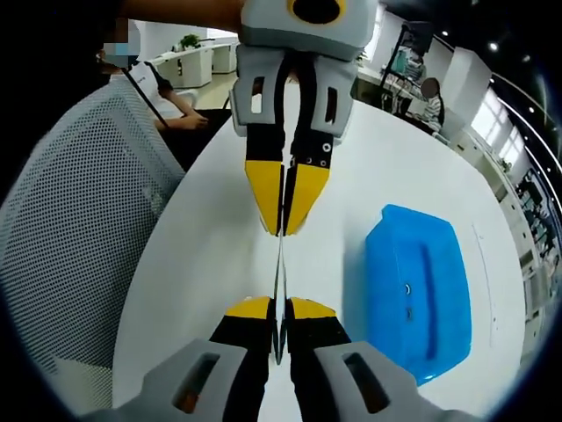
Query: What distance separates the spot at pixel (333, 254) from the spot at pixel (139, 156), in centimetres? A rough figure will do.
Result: Around 24 cm.
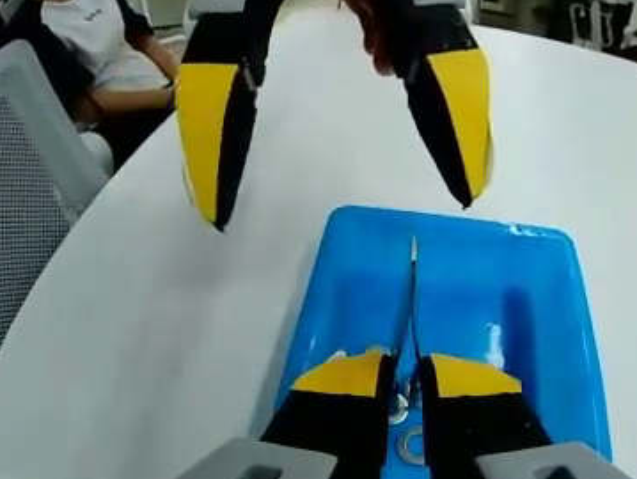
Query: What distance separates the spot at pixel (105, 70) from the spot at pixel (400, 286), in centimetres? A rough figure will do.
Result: Around 87 cm.
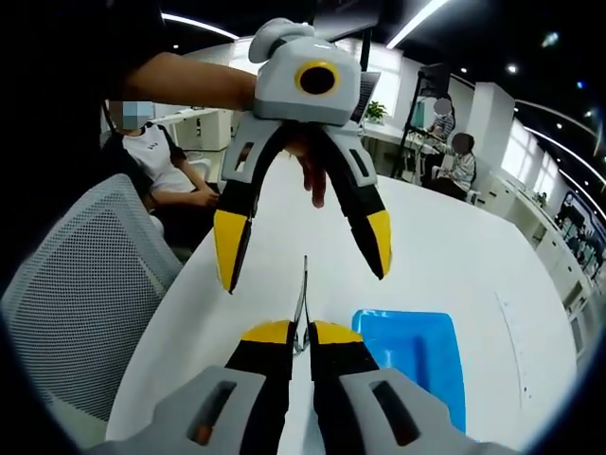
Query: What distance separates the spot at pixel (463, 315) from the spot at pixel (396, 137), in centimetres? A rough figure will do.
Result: Around 197 cm.
